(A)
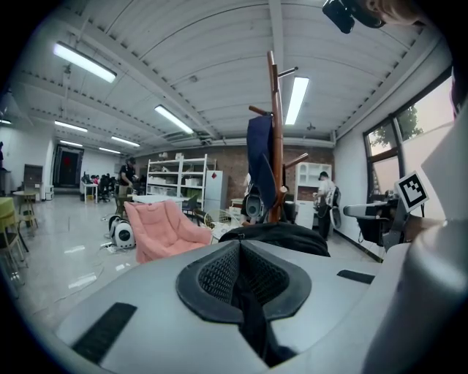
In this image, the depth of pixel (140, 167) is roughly 467 cm.
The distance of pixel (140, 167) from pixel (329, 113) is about 775 cm.
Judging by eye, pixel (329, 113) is 179 cm from the camera.
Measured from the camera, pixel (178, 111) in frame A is 220 cm away.
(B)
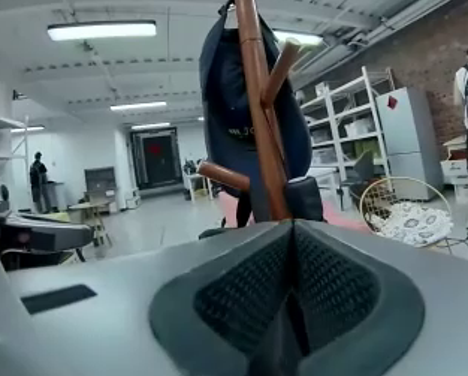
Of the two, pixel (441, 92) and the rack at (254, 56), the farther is pixel (441, 92).
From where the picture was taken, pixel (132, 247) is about 342 cm away.
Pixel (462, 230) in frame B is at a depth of 141 cm.
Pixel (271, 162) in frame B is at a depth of 28 cm.
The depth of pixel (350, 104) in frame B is 344 cm.
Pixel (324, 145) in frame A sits 264 cm from the camera.
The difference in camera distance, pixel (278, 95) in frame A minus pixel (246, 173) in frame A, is -313 cm.
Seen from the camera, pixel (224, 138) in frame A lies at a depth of 326 cm.
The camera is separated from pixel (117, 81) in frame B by 410 cm.
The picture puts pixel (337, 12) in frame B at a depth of 219 cm.
